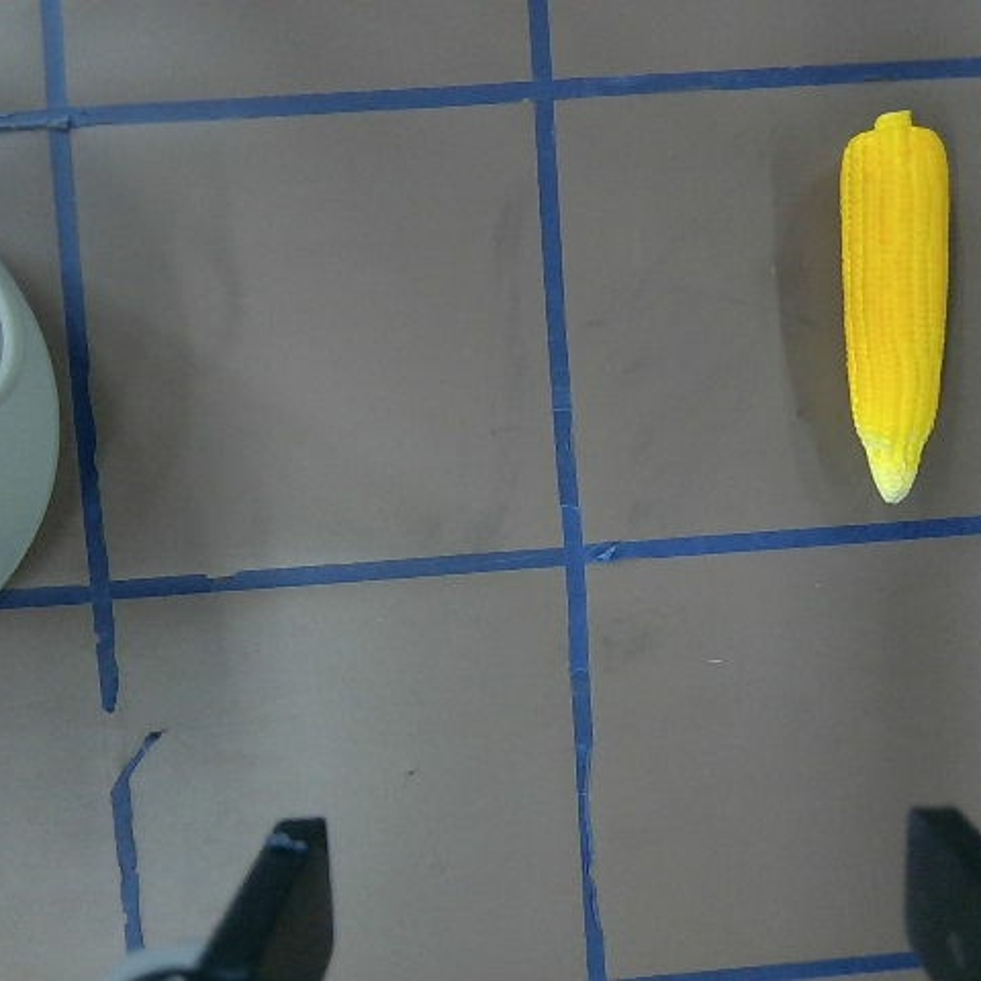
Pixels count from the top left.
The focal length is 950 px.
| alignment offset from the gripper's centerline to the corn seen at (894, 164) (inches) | 5.9 right; 7.1 up |
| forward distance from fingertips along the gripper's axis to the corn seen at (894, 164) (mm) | 305 |
